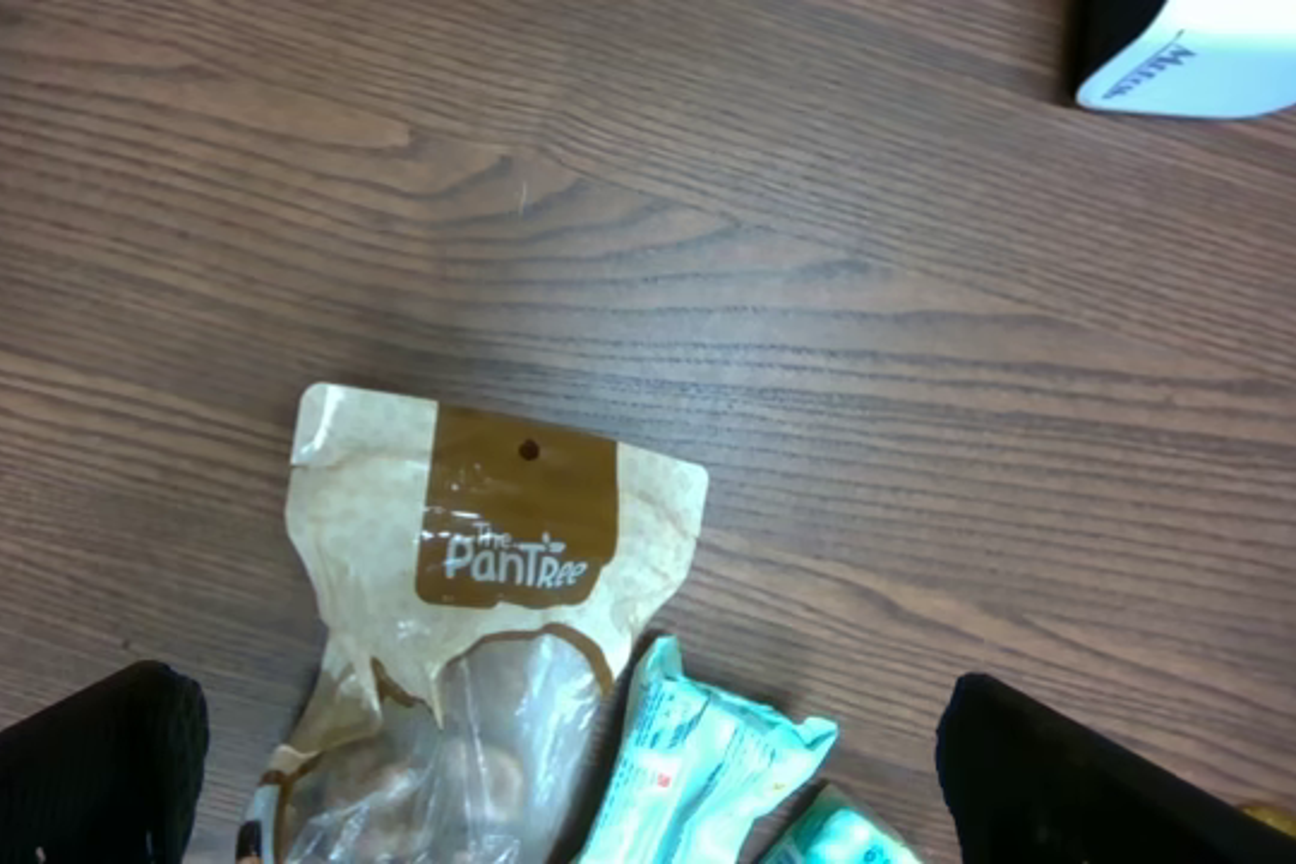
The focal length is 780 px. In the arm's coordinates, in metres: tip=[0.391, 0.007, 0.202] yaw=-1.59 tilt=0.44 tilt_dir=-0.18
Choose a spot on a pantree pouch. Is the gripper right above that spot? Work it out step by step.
Pantree pouch: pixel (495, 531)
Spot straight below the gripper: (522, 528)
Error right in the image ~ -0.009 m
Error up in the image ~ -0.001 m
Image right, in the arm's axes = (cos(yaw), sin(yaw)) = (cos(-1.59), sin(-1.59)) = (-0.019, -1.000)
Image up, in the arm's axes = (-sin(yaw), cos(yaw)) = (1.000, -0.019)
Move = error right * image right + error up * image up = -0.009 * (-0.019, -1.000) + (-0.001) * (1.000, -0.019) = (-0.001, 0.009) m
Target = tip + move = (0.391, 0.007) + (-0.001, 0.009) = (0.390, 0.016) m
Distance to move = sqrt((-0.001)**2 + 0.009**2) = 0.009 m
Lined up (within 0.02 m)? 0.009 < 0.02, so yes
